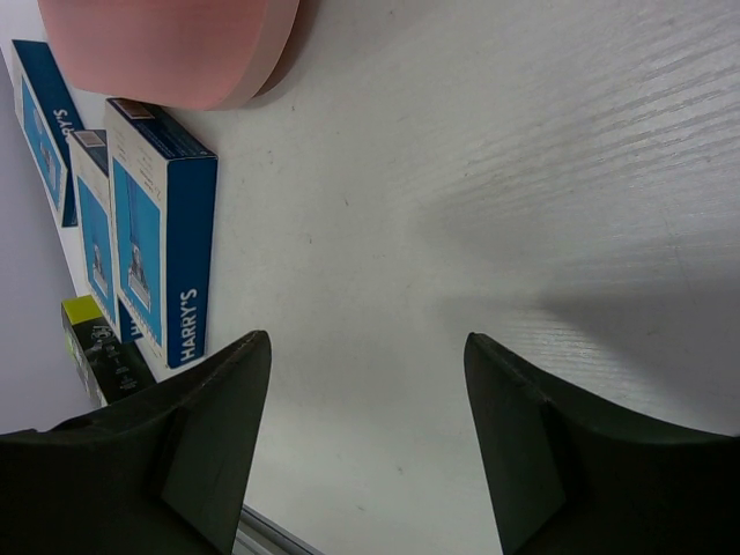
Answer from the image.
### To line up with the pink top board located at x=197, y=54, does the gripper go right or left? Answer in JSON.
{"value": "left"}

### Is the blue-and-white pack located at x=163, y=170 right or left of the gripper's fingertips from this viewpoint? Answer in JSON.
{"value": "left"}

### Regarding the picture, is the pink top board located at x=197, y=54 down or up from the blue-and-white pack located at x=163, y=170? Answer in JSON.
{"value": "up"}

